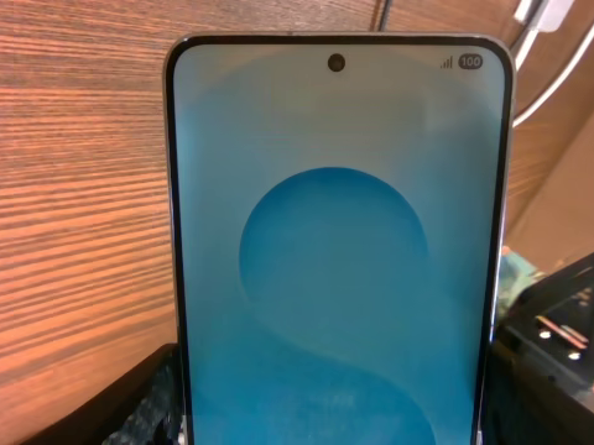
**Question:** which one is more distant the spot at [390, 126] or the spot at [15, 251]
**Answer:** The spot at [15, 251]

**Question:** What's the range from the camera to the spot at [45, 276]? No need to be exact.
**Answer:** Approx. 23 cm

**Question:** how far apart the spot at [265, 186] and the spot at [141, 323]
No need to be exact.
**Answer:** Approx. 26 cm

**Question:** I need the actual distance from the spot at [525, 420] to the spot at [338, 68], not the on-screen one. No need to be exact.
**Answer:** Approx. 7 cm

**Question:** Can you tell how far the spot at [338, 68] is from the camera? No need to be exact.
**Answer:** Approx. 7 cm

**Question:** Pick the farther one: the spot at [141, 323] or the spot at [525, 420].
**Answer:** The spot at [141, 323]

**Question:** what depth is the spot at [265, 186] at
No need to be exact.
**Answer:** Approx. 8 cm

